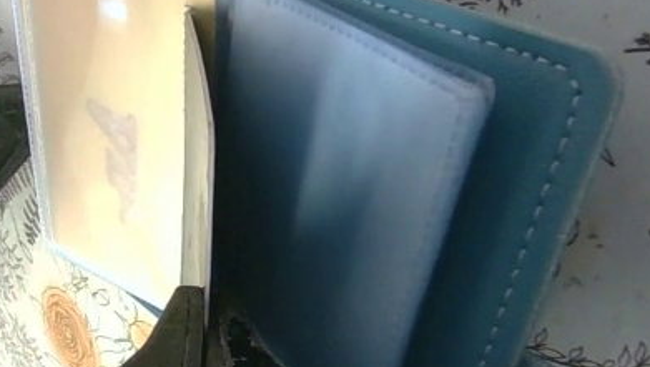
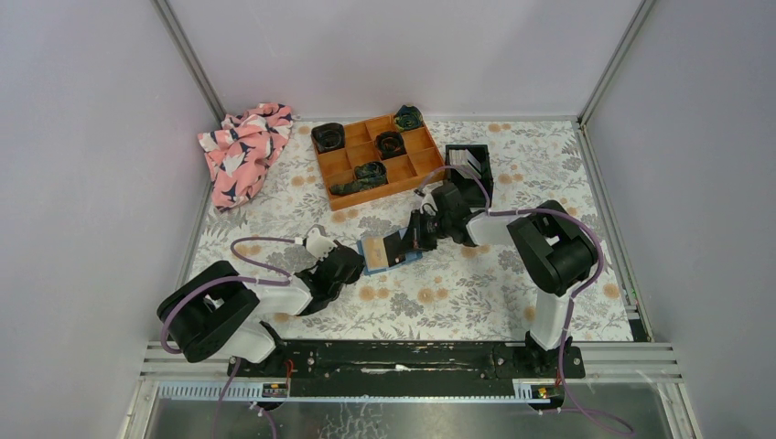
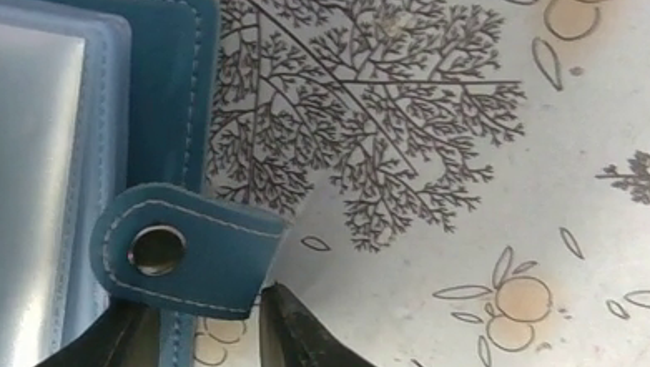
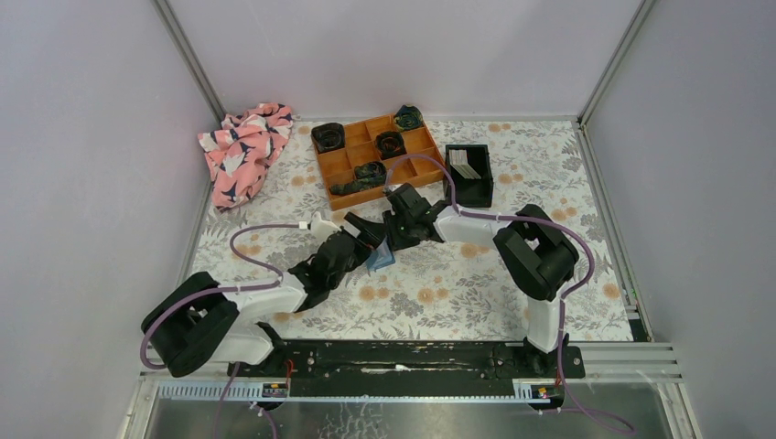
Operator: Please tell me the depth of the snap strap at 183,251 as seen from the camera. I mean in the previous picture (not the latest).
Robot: 4.7 in.
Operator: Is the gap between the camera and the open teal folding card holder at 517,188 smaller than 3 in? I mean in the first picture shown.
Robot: No.
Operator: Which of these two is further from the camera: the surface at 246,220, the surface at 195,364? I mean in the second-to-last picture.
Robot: The surface at 195,364.
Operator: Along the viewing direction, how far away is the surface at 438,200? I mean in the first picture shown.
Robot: 4.5 in.
